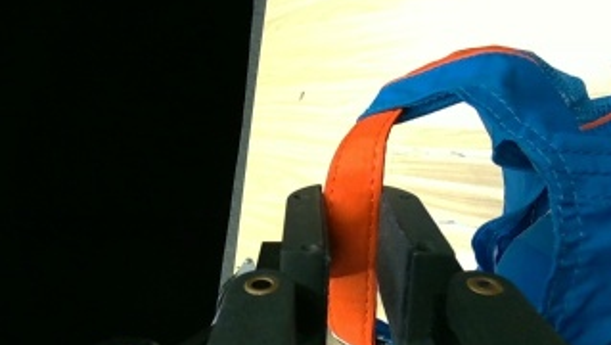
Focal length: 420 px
<question>The surface at (460, 215) or the surface at (301, 154), farther from camera? Reply in plain English.</question>
<answer>For the surface at (460, 215) versus the surface at (301, 154), the deeper object is the surface at (301, 154).</answer>
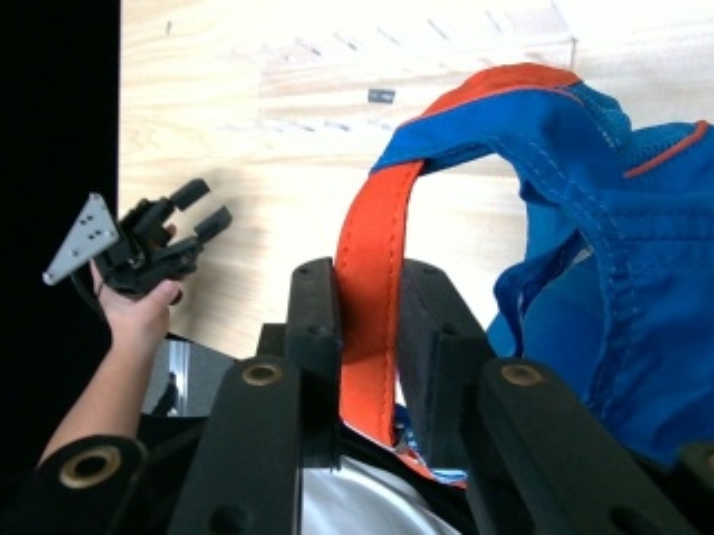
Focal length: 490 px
<question>The surface at (70, 81) or the surface at (275, 270), farther from camera? Reply in plain English.</question>
<answer>For the surface at (70, 81) versus the surface at (275, 270), the deeper object is the surface at (70, 81).</answer>
